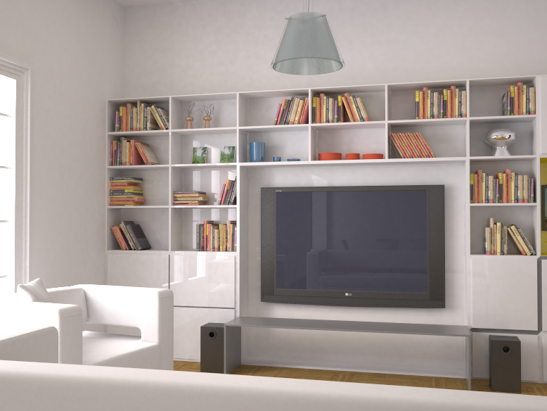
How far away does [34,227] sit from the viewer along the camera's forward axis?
4.93 metres

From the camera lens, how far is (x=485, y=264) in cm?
513

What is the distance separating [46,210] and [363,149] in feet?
9.18

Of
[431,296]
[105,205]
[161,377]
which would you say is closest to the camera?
[161,377]

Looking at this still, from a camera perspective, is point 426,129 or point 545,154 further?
point 426,129

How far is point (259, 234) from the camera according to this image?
19.4 ft

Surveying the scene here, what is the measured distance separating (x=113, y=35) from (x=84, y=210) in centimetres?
183

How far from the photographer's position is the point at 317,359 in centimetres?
575

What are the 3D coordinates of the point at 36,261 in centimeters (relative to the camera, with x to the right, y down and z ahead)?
(-189, 45, 494)

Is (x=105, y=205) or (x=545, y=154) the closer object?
(x=545, y=154)

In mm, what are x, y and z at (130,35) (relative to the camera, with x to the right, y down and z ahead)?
(-1472, -1746, 6402)

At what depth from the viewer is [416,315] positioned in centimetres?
555

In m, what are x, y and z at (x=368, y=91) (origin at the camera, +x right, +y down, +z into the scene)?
(0.86, -1.03, 5.67)

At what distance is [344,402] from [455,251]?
13.6 feet

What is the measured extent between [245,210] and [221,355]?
135cm

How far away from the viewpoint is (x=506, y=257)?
5110 mm

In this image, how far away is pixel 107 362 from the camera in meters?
3.60

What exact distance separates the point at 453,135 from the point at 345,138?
0.95m

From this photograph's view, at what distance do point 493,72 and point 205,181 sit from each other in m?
2.82

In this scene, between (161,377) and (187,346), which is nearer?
(161,377)

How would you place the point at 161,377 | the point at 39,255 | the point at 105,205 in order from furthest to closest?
the point at 105,205 > the point at 39,255 > the point at 161,377

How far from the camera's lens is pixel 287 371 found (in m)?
5.39

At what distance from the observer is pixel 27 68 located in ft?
15.8
